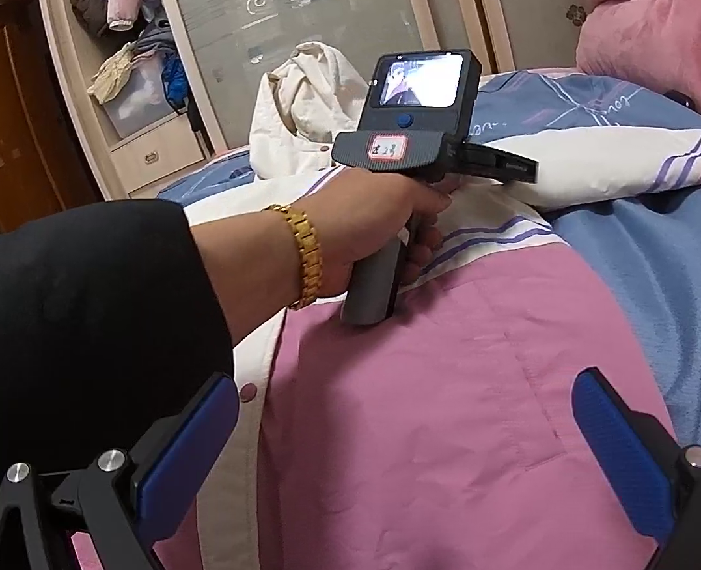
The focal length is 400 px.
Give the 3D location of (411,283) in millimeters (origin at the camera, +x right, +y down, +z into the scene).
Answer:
(44, -1, 286)

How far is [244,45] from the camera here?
1097 mm

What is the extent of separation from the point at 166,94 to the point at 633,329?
1487 millimetres

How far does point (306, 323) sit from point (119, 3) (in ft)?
4.797

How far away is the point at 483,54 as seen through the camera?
3.498 feet

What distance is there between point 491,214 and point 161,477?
308 millimetres

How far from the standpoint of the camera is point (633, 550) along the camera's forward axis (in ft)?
0.403

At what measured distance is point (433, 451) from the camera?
19.2 cm

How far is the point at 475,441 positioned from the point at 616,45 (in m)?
0.863

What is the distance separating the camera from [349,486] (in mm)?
201

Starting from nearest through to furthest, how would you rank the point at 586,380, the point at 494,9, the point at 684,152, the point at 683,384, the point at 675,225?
the point at 586,380 → the point at 683,384 → the point at 675,225 → the point at 684,152 → the point at 494,9

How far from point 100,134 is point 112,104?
0.133 m

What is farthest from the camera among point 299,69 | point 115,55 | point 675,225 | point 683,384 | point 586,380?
point 115,55

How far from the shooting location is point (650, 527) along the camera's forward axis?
0.053 metres

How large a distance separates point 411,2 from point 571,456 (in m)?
1.237

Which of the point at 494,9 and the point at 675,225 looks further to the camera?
the point at 494,9

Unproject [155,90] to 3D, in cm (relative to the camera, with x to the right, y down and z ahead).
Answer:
(-76.2, -70.2, 125.4)

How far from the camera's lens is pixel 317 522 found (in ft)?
0.652

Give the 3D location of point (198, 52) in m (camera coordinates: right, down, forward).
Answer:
(-0.540, -0.756, 1.112)

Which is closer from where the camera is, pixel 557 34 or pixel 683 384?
pixel 683 384

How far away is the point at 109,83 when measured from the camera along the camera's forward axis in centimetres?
119.7

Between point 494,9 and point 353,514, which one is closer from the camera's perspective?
point 353,514

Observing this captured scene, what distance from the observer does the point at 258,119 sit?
0.638 m
